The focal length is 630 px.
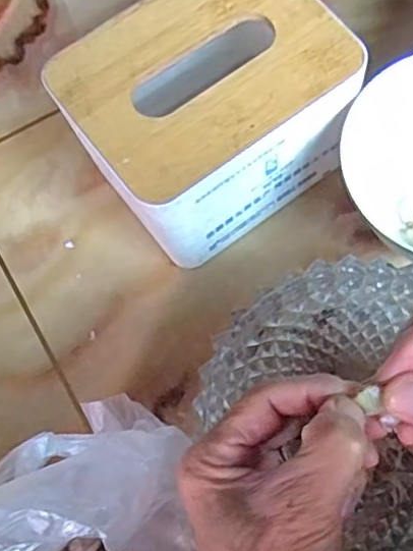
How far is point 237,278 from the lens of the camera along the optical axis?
1.404ft

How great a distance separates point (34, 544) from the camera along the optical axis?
0.210 meters

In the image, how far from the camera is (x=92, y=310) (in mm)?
430

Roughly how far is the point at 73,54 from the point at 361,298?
221mm

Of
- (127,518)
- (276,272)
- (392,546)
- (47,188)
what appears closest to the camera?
(127,518)

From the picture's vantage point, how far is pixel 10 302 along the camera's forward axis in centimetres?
44.0

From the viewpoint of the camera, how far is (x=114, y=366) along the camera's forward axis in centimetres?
41.2

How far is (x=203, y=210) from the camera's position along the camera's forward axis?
0.375 m

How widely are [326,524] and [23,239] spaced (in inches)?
12.11

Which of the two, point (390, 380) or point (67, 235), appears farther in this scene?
point (67, 235)

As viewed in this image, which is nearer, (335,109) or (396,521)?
(396,521)

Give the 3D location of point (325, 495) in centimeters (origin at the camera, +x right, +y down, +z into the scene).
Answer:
(4.5, 8.4, 22.8)

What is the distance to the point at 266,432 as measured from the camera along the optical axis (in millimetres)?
266

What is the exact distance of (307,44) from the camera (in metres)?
0.371

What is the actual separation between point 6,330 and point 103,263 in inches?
3.00

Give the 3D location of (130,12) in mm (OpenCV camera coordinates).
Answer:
(-42, -152, 401)

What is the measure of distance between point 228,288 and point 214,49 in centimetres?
14.5

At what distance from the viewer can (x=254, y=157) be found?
0.365 meters

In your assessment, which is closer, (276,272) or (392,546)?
(392,546)

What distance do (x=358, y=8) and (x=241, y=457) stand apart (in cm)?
38.1

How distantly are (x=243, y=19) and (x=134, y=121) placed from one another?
0.299 feet

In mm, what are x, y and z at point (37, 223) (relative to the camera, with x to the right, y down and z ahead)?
(-115, -33, 461)

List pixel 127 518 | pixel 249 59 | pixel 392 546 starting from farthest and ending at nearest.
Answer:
pixel 249 59
pixel 392 546
pixel 127 518
